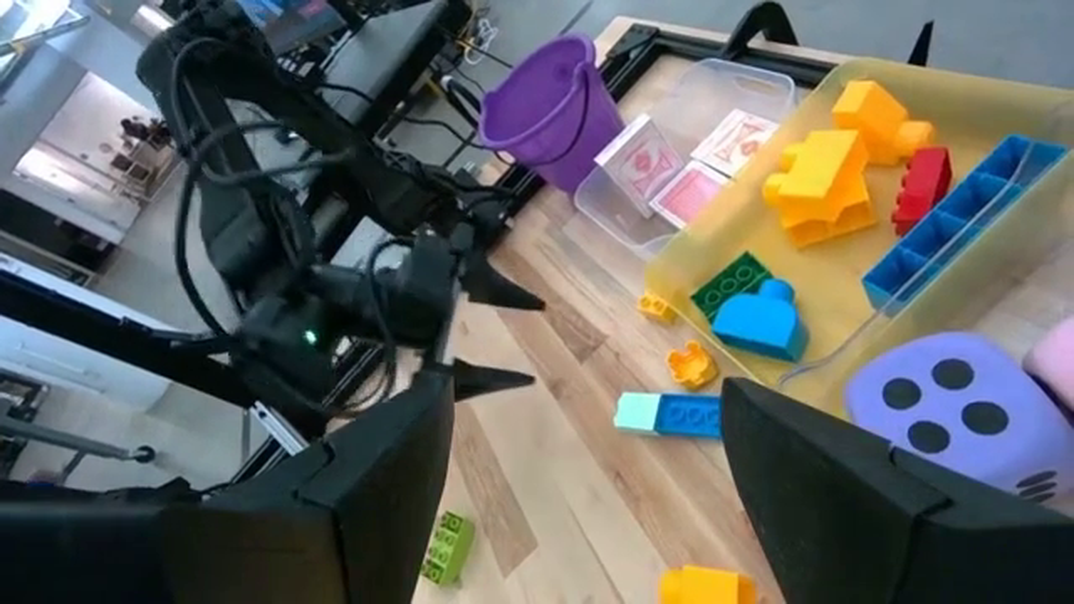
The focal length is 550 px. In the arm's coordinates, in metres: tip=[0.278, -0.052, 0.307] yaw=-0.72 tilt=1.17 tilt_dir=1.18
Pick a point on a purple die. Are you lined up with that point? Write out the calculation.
Purple die: pixel (942, 395)
Going straight down, the gripper lands: below the picture
Error right in the picture ≈ 0.065 m
Error up in the picture ≈ 0.085 m
Picture right, in the arm's axes = (cos(yaw), sin(yaw)) = (cos(-0.72), sin(-0.72)) = (0.752, -0.659)
Picture up, in the arm's axes = (-sin(yaw), cos(yaw)) = (0.659, 0.752)
Move = error right × picture right + error up × picture up = 0.065 × (0.752, -0.659) + 0.085 × (0.659, 0.752) = (0.105, 0.021) m
Goal = tip + move = (0.278, -0.052) + (0.105, 0.021) = (0.383, -0.031) m
Length of the move = √(0.105² + 0.021²) = 0.107 m
Lined up (within 0.02 m)? 0.107 ≥ 0.02, so no
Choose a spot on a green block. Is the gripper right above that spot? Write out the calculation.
Green block: pixel (740, 277)
Going straight down, the gripper lands: below the picture
Error right in the picture ≈ -0.020 m
Error up in the picture ≈ 0.252 m
Picture right, in the arm's axes = (cos(yaw), sin(yaw)) = (cos(-0.72), sin(-0.72)) = (0.752, -0.659)
Picture up, in the arm's axes = (-sin(yaw), cos(yaw)) = (0.659, 0.752)
Move = error right × picture right + error up × picture up = -0.020 × (0.752, -0.659) + 0.252 × (0.659, 0.752) = (0.151, 0.203) m
Goal = tip + move = (0.278, -0.052) + (0.151, 0.203) = (0.429, 0.151) m
Length of the move = √(0.151² + 0.203²) = 0.253 m
Lined up (within 0.02 m)? 0.253 ≥ 0.02, so no
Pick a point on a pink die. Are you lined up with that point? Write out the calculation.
Pink die: pixel (1049, 359)
Going straight down, the gripper lands: below the picture
Error right in the picture ≈ 0.111 m
Error up in the picture ≈ 0.090 m
Picture right, in the arm's axes = (cos(yaw), sin(yaw)) = (cos(-0.72), sin(-0.72)) = (0.752, -0.659)
Picture up, in the arm's axes = (-sin(yaw), cos(yaw)) = (0.659, 0.752)
Move = error right × picture right + error up × picture up = 0.111 × (0.752, -0.659) + 0.090 × (0.659, 0.752) = (0.143, -0.005) m
Goal = tip + move = (0.278, -0.052) + (0.143, -0.005) = (0.421, -0.057) m
Length of the move = √(0.143² + (-0.005)²) = 0.143 m
Lined up (within 0.02 m)? 0.143 ≥ 0.02, so no
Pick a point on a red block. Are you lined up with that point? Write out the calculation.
Red block: pixel (927, 178)
Going straight down, the gripper lands: below the picture
Error right in the picture ≈ 0.123 m
Error up in the picture ≈ 0.260 m
Picture right, in the arm's axes = (cos(yaw), sin(yaw)) = (cos(-0.72), sin(-0.72)) = (0.752, -0.659)
Picture up, in the arm's axes = (-sin(yaw), cos(yaw)) = (0.659, 0.752)
Move = error right × picture right + error up × picture up = 0.123 × (0.752, -0.659) + 0.260 × (0.659, 0.752) = (0.264, 0.114) m
Goal = tip + move = (0.278, -0.052) + (0.264, 0.114) = (0.542, 0.062) m
Length of the move = √(0.264² + 0.114²) = 0.288 m
Lined up (within 0.02 m)? 0.288 ≥ 0.02, so no
